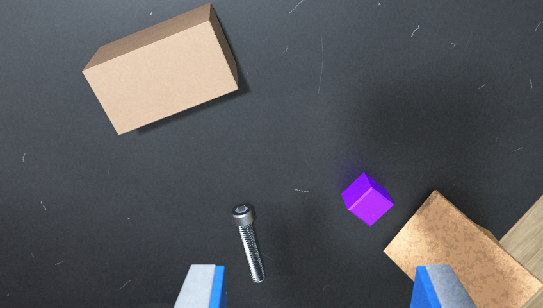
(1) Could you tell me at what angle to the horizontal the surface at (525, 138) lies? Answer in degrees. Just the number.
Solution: 0
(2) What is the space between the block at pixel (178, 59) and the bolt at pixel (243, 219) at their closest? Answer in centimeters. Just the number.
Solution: 11
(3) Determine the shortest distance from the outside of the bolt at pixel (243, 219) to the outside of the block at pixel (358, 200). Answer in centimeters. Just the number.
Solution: 7
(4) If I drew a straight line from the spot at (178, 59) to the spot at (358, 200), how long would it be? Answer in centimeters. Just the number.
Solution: 18
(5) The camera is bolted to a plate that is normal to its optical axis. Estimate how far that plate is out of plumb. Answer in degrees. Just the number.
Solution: 62
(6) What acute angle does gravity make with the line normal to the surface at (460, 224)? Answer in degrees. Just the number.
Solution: 50
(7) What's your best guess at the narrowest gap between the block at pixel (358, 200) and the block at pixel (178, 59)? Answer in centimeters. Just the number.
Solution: 14
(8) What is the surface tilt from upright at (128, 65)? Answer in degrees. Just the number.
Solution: 90
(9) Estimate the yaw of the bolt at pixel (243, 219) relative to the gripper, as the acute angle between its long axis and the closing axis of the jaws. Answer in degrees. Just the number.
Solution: 80
